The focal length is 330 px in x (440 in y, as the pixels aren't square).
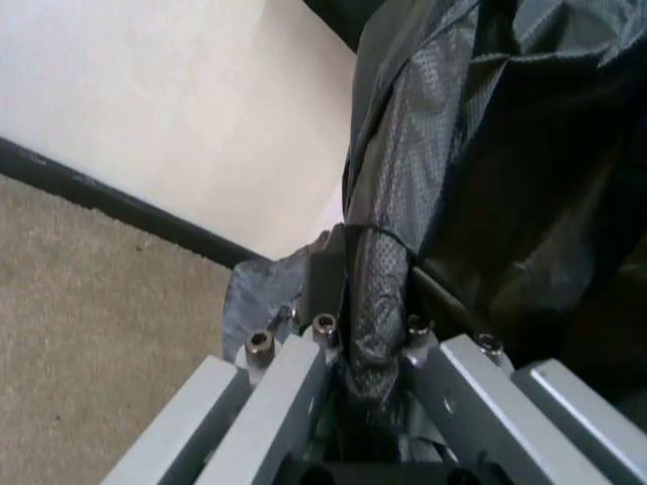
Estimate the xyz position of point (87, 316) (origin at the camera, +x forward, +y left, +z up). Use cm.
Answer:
(47.0, 33.8, -7.6)

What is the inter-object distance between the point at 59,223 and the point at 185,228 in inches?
7.08

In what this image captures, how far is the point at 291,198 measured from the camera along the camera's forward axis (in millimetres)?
550

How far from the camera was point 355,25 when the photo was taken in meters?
0.340

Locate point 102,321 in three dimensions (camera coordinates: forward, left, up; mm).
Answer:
(480, 322, -83)

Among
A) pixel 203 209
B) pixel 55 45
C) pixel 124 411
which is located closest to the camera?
pixel 55 45

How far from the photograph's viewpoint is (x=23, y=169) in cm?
47.4

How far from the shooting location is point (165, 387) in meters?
0.495

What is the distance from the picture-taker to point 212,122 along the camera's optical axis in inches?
17.90

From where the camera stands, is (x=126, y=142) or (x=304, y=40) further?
(x=126, y=142)

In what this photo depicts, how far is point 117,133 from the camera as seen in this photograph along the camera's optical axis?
18.00 inches

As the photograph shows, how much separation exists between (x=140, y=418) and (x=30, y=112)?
34.2 cm

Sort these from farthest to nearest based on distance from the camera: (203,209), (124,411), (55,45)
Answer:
(203,209), (124,411), (55,45)

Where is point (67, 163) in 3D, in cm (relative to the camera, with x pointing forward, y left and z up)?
(48.2, 37.7, 9.3)

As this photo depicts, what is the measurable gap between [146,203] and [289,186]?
0.239m

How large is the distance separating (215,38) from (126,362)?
36.2 centimetres

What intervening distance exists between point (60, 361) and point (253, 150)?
0.335 meters

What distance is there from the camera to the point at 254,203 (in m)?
0.553

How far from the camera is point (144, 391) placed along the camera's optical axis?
1.558ft

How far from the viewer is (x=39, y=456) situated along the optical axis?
384mm

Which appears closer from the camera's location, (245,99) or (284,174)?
(245,99)

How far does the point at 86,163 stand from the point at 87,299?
15.2cm
